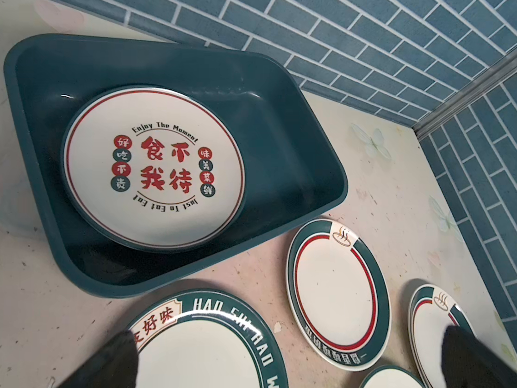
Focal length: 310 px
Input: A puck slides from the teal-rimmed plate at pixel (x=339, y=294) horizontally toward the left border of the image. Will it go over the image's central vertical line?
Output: yes
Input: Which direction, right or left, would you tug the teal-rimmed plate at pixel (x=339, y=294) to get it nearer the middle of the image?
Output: left
